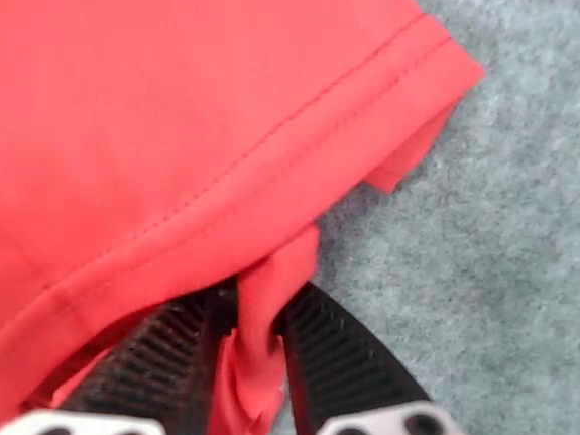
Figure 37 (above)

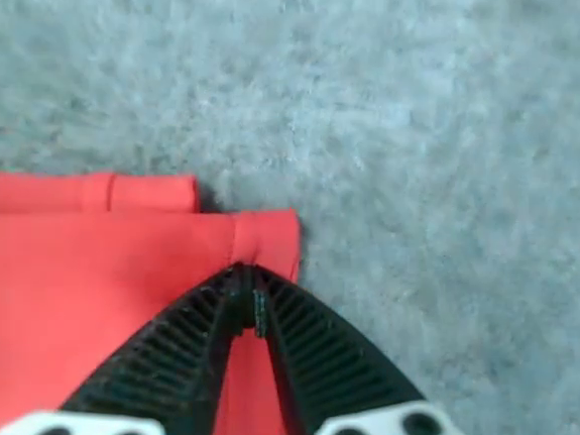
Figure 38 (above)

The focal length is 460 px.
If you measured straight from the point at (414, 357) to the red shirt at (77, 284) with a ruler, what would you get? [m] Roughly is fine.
0.10 m
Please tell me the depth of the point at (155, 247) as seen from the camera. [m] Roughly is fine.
0.12 m
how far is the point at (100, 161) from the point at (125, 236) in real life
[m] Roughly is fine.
0.02 m
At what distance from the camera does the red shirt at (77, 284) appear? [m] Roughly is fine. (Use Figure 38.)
0.12 m
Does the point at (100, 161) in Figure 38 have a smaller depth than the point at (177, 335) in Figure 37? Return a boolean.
False
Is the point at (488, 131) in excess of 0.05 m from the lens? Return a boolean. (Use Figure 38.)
True
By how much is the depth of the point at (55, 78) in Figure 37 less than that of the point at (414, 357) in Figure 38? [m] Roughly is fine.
0.03 m
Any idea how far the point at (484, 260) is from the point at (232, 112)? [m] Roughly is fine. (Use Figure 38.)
0.08 m
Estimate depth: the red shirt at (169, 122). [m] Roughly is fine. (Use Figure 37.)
0.11 m
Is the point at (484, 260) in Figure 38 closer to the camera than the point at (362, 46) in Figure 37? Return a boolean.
False
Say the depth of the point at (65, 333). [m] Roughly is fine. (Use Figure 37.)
0.12 m
